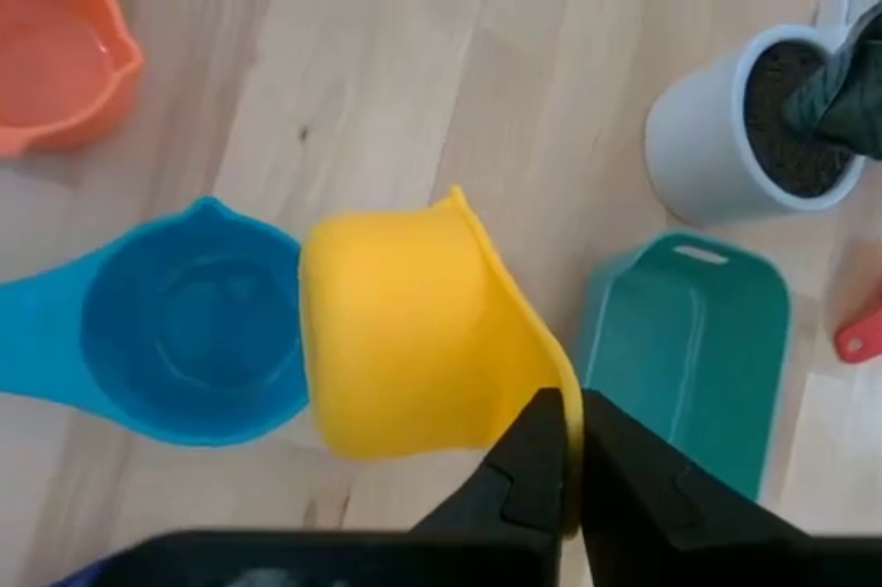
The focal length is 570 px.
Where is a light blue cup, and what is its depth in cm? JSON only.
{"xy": [143, 337], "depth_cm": 22.8}
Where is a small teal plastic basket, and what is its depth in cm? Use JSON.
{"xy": [678, 350], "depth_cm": 34.1}
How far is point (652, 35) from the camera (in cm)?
33.2
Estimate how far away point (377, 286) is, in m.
0.14
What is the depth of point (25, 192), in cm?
22.4
